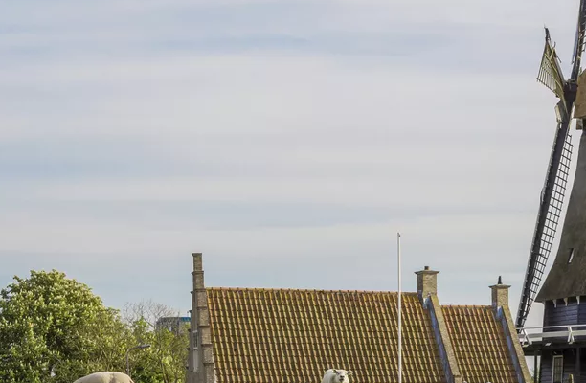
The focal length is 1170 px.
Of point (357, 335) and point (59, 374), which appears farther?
point (59, 374)

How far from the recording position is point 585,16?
61.3 meters

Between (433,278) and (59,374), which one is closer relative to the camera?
(433,278)

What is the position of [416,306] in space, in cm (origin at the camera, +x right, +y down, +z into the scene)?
(531, 498, 5030)

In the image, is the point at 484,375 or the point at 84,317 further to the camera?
the point at 84,317

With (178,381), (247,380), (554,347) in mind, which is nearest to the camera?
(247,380)

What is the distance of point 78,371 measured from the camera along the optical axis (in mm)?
60586

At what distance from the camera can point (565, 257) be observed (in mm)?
56986

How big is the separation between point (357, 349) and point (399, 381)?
4.70 meters

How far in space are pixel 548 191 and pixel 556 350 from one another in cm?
879

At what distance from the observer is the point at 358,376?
4607 cm

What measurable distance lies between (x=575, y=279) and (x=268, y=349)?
56.1 ft

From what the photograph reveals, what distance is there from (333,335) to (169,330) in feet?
106

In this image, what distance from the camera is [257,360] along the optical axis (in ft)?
150

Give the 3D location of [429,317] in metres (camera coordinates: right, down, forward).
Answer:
(5.85, 5.40, 49.96)

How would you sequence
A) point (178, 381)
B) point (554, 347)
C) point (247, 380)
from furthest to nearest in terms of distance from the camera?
point (178, 381), point (554, 347), point (247, 380)

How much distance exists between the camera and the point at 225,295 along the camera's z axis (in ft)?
157

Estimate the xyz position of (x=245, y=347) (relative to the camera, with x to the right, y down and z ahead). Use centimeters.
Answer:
(-185, 610, 4602)

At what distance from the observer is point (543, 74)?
6072 centimetres

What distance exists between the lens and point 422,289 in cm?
5091

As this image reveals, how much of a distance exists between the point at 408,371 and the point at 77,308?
22.1 metres

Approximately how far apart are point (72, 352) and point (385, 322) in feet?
65.6

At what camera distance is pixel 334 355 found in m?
46.7
